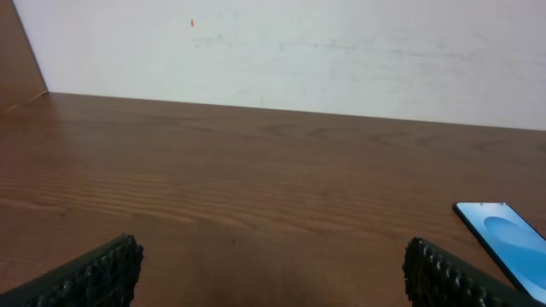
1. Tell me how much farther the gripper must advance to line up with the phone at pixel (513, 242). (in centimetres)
That'd be 16.5 cm.
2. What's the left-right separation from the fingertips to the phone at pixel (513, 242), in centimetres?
27.0 cm to the right, approximately.
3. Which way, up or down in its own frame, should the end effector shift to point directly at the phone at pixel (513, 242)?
Move the gripper down.
